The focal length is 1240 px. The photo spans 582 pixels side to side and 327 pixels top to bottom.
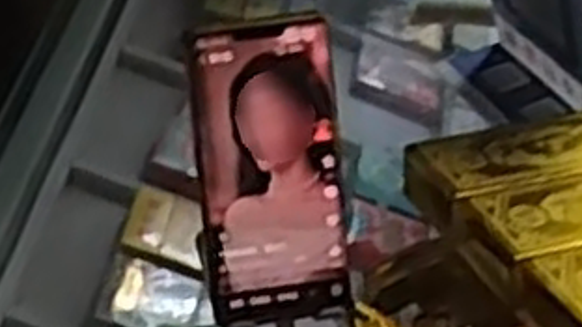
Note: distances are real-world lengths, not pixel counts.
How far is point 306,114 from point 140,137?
269 mm

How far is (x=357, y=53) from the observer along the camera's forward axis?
1.010 metres

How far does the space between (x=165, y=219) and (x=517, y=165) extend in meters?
0.231

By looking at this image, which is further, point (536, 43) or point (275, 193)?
point (536, 43)

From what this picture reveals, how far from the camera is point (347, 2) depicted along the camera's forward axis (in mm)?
1051

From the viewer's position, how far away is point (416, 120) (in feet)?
3.207

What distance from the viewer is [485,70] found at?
0.886 m

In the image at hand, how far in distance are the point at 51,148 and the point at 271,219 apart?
9.77 inches

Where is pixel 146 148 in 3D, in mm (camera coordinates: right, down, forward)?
(-102, -11, 876)

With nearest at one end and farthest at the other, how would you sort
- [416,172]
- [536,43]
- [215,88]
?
[215,88], [416,172], [536,43]

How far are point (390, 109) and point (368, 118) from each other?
22mm

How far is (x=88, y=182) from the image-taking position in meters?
0.822

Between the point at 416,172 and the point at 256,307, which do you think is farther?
the point at 416,172

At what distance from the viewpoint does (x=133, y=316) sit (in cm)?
74.3

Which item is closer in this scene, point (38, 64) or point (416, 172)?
point (416, 172)

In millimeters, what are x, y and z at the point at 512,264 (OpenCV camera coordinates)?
(113, 52, 649)

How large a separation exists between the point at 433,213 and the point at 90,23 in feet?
1.076

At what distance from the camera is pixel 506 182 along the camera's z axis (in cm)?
70.1

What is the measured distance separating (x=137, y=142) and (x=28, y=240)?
0.130 m

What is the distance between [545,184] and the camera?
70.1 cm

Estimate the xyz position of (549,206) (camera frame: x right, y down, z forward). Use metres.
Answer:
(0.138, 0.023, 0.678)

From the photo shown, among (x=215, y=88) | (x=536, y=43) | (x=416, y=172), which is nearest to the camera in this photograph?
(x=215, y=88)

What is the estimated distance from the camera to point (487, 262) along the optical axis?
2.224ft
